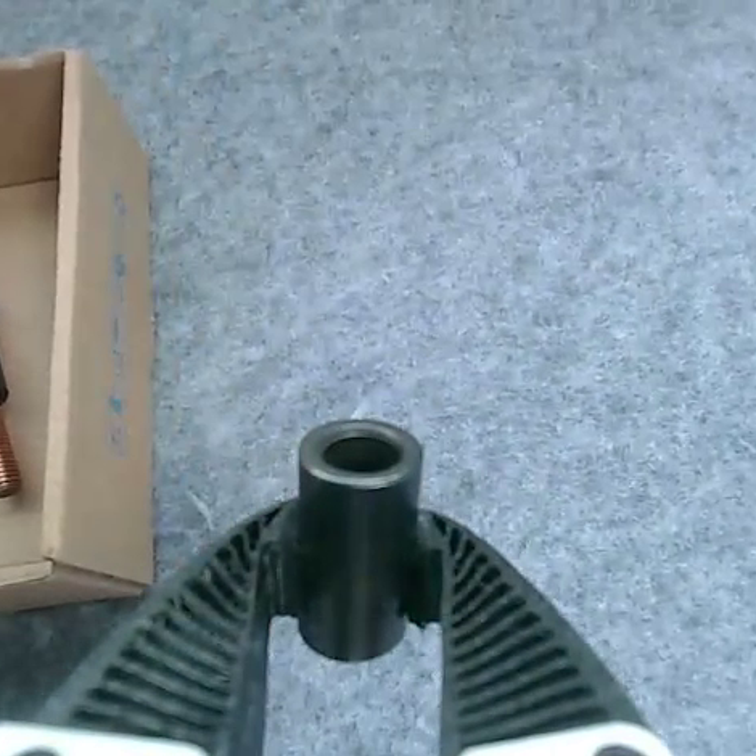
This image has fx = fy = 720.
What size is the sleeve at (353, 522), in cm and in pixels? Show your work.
Real size ≈ 3.9 cm
Endpoints: (349, 660), (357, 421)
Apparent size = √((357 - 349)² + (660 - 421)²) = 239 px
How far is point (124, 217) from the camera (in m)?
0.227
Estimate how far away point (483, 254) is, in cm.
24.0
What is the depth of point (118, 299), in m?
0.212
